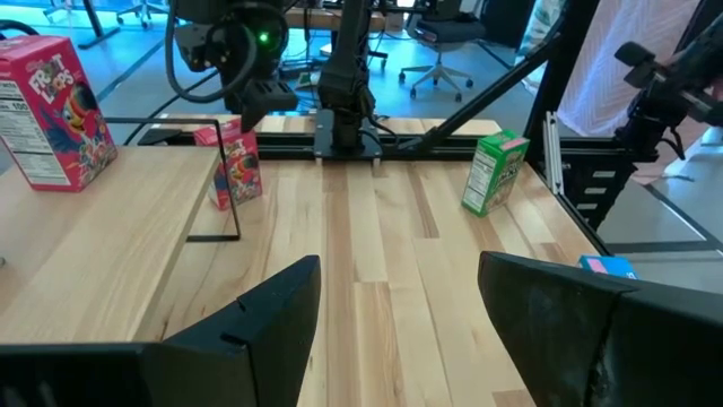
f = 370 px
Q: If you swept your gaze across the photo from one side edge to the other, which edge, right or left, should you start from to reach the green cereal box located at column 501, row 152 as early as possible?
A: right
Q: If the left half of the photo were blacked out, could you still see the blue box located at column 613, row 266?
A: yes
